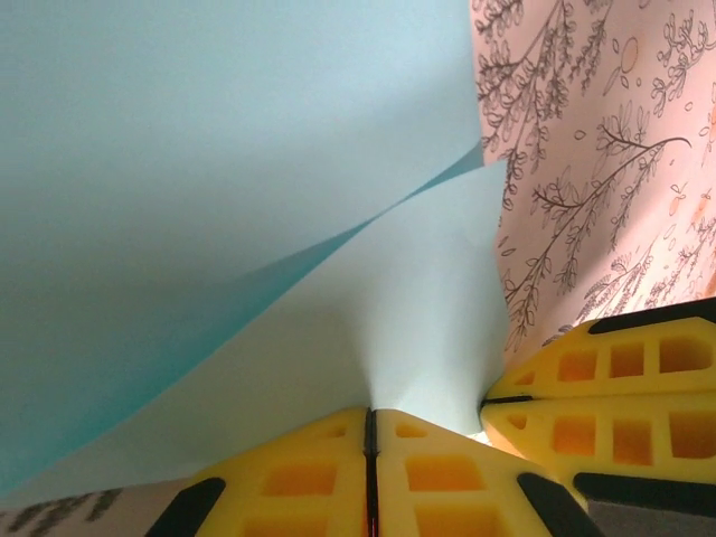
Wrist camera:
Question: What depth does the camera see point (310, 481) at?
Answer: 0.070 m, roughly.

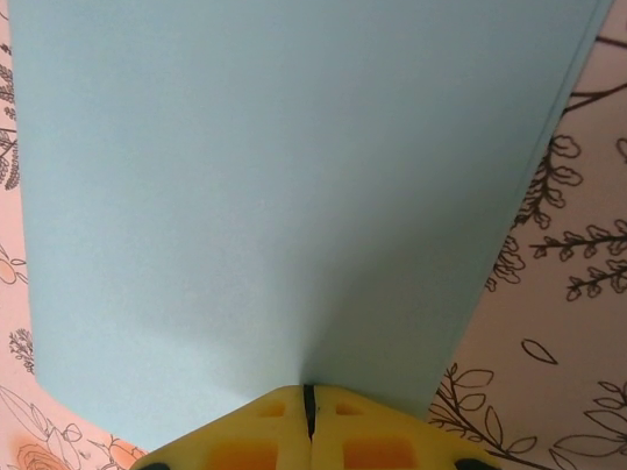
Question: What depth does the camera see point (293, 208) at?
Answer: 0.077 m, roughly.

